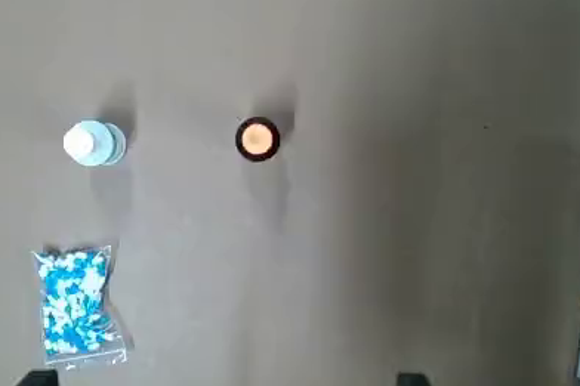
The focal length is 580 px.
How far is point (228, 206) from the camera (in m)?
0.65
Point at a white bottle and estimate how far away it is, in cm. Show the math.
Location: (92, 142)
Opposite edges: (95, 120), (95, 166)
Size in pixels = 166 - 120 = 46 px
Physical size ~ 4.5 cm
Distance from the camera = focal length * physical size / size in pixels = 580 * 4.5 / 46 = 56.7 cm
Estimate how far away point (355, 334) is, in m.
0.66
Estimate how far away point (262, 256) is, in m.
0.65
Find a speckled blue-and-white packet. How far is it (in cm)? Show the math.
Location: (79, 324)
Opposite edges: (76, 251), (86, 363)
Size in pixels = sqrt((86 - 76)**2 + (363 - 251)**2) = 112 px
Physical size ~ 13.1 cm
Distance from the camera = focal length * physical size / size in pixels = 580 * 13.1 / 112 = 67.8 cm
